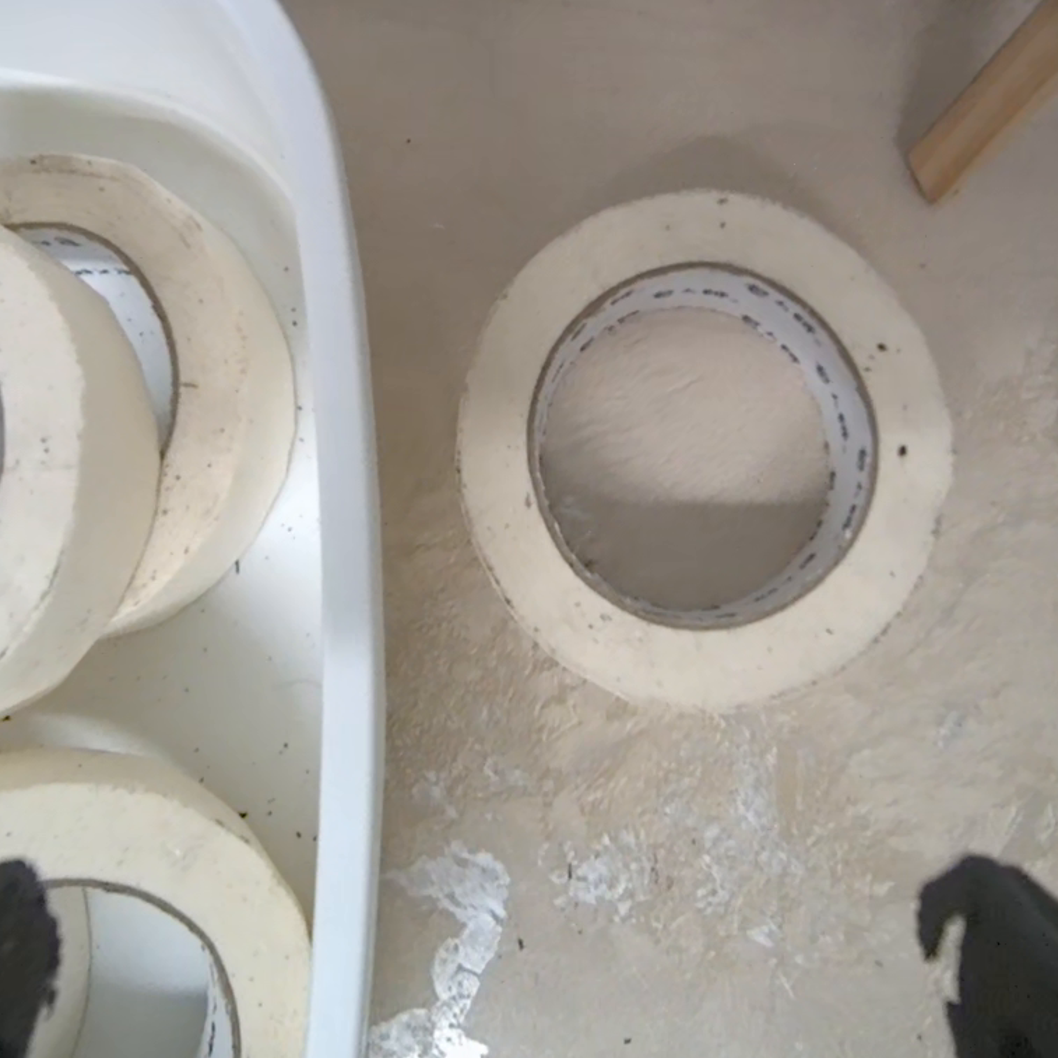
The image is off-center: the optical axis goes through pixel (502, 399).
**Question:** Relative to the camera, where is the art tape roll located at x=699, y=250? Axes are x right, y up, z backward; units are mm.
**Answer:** 48, 32, -228

